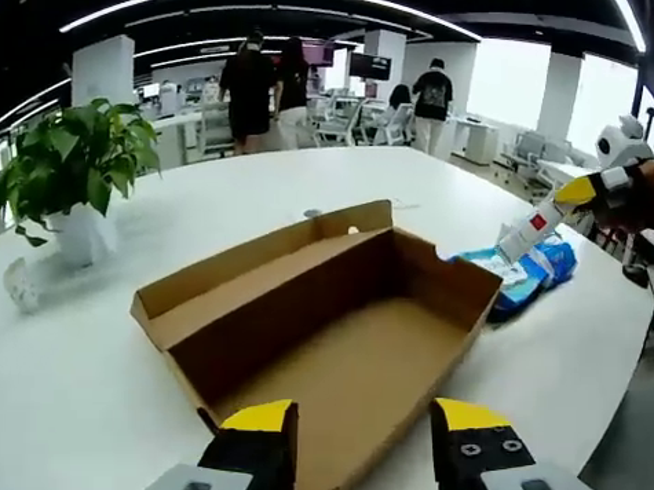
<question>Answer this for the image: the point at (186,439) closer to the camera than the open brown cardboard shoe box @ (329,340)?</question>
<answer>Yes.</answer>
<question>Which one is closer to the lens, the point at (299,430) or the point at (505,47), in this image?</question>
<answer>That's the point at (299,430).</answer>
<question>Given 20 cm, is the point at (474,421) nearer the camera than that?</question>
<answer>Yes.</answer>
